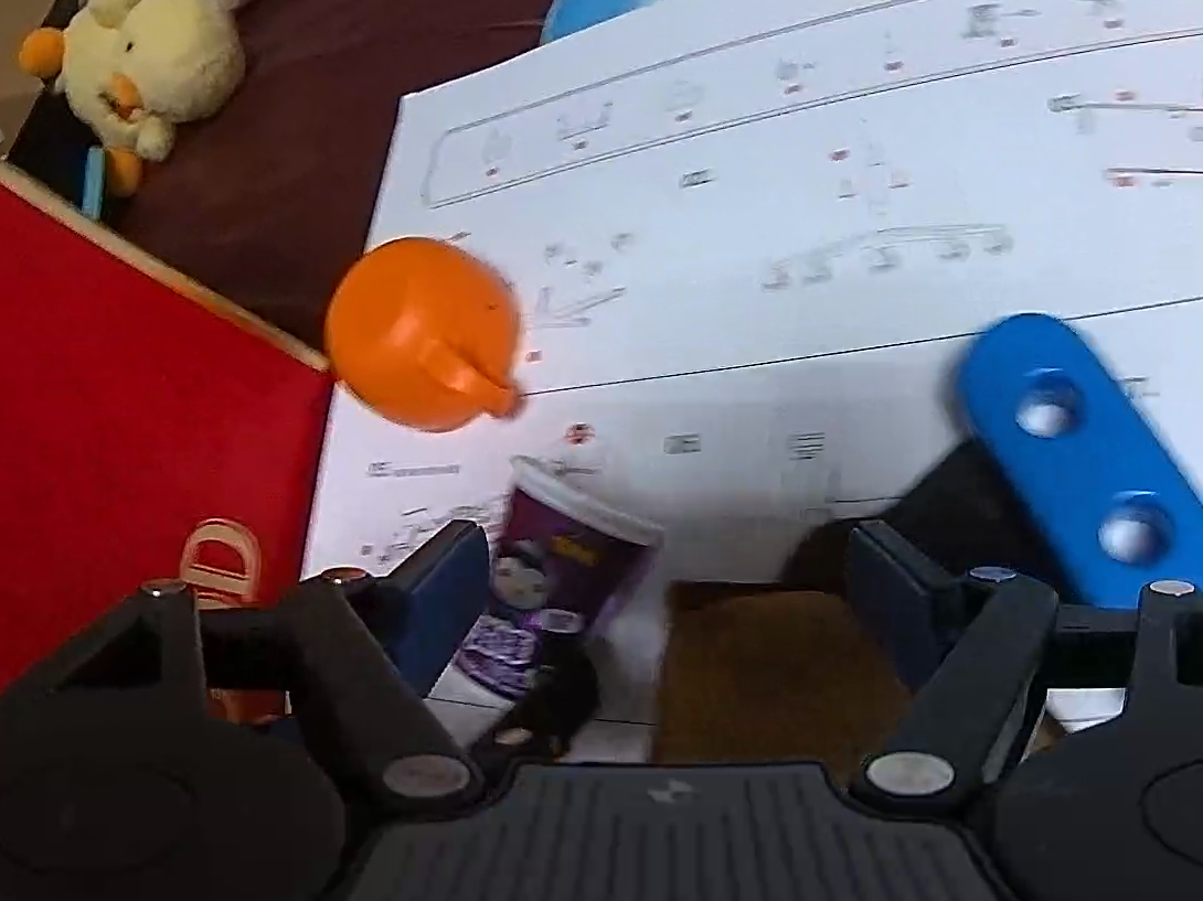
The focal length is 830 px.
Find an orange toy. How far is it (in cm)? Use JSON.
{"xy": [424, 323], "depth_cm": 26.5}
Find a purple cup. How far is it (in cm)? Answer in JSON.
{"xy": [534, 607], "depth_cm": 21.3}
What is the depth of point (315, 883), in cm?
4.2
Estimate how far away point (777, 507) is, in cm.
23.0
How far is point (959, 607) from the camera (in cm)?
9.8
